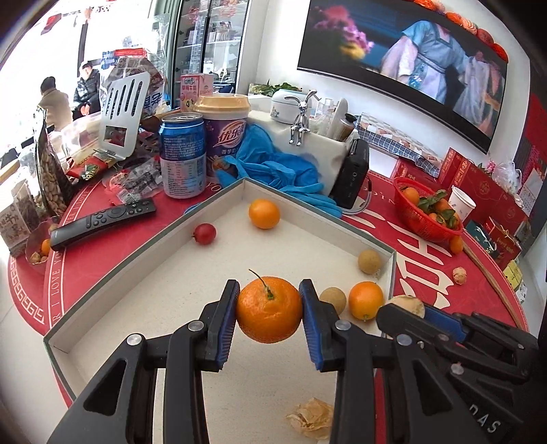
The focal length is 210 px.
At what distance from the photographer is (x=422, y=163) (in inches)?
46.53

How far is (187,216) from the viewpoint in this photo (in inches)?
7.78

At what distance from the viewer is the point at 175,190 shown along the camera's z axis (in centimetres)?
25.7

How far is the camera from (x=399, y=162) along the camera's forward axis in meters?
1.239

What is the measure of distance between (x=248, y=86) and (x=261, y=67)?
0.805 feet

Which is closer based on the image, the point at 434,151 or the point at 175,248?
the point at 175,248

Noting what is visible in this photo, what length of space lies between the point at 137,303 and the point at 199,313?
0.059 m

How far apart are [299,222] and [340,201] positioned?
3.77 inches

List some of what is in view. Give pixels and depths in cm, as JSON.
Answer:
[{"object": "tray", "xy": [144, 290], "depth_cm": 16.2}]

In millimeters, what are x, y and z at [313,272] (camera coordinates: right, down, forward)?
(46, 40, 210)

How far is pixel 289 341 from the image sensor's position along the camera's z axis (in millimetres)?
153

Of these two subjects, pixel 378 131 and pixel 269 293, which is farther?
pixel 378 131

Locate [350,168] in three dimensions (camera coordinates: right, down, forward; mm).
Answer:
(116, -92, 270)

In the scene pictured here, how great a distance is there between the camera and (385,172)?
4.650 ft

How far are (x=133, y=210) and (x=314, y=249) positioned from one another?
0.225 meters

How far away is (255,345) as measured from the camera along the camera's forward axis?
0.147m

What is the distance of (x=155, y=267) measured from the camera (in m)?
0.180

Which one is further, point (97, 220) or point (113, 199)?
point (113, 199)
